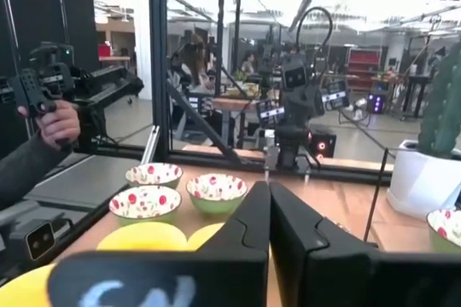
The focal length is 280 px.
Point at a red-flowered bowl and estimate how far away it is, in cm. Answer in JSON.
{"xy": [148, 203], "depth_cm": 56.6}
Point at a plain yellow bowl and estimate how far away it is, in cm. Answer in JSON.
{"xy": [153, 235], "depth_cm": 46.0}
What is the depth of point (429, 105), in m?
0.582
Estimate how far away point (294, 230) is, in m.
0.068
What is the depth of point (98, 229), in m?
0.521
